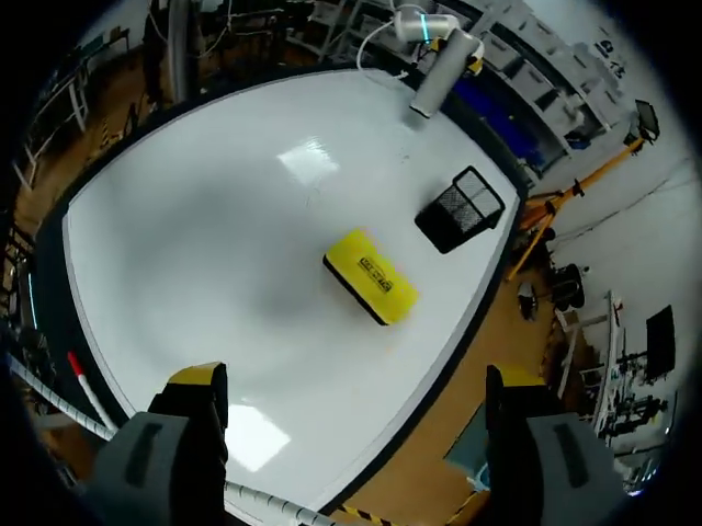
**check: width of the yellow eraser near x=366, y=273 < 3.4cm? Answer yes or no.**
No.

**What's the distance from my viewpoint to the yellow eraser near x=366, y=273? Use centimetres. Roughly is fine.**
Its depth is about 25cm.

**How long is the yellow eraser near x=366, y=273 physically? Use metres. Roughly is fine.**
0.11m end to end.

